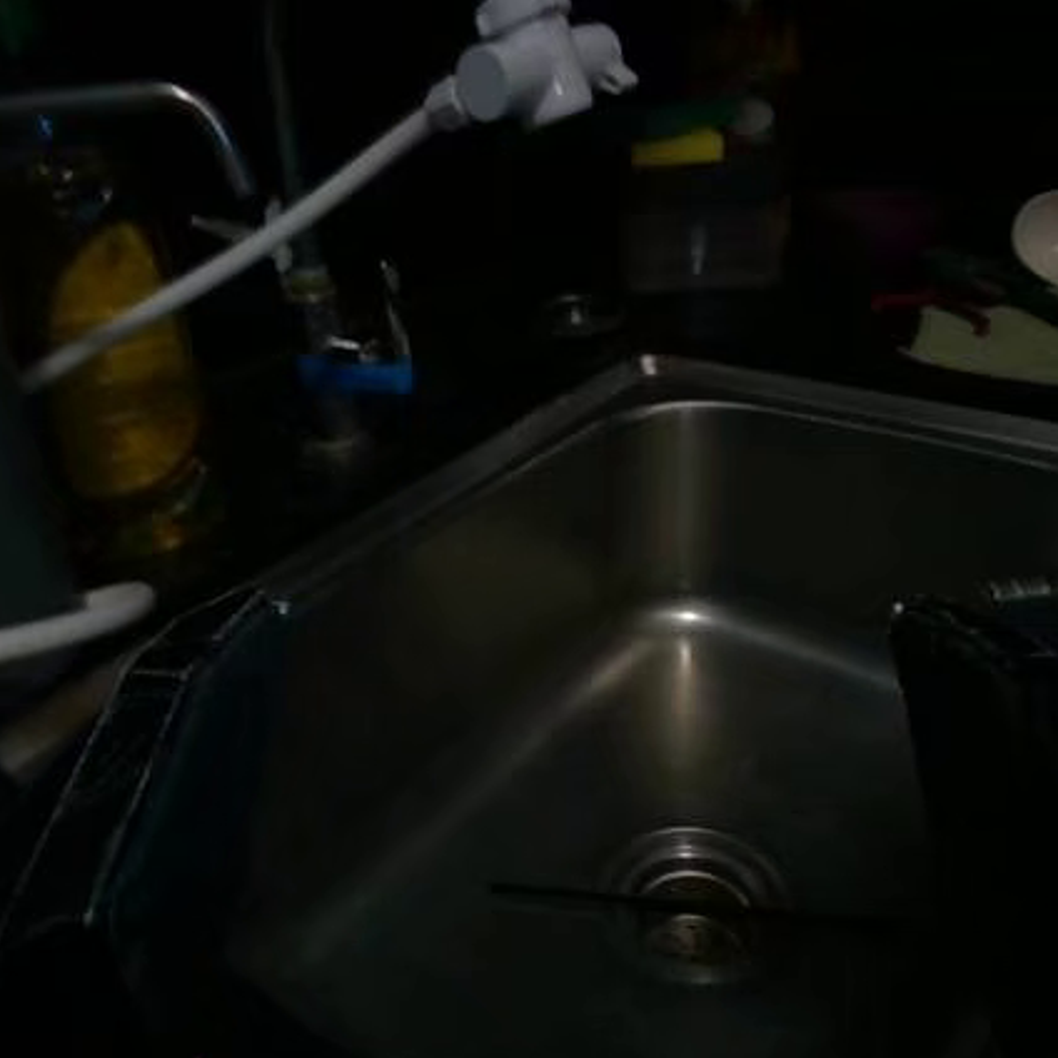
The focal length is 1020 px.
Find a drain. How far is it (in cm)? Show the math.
Location: (697, 882)
Opposite edges: (606, 872), (769, 935)
Apparent size = √((769 - 606)² + (935 - 872)²) = 175 px
Physical size ≈ 10.0 cm
Distance = focal length · physical size / apparent size = 1020 · 10.0 / 175 = 58.3 cm
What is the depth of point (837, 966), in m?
0.550
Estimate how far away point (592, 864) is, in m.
0.619
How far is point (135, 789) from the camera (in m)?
0.073
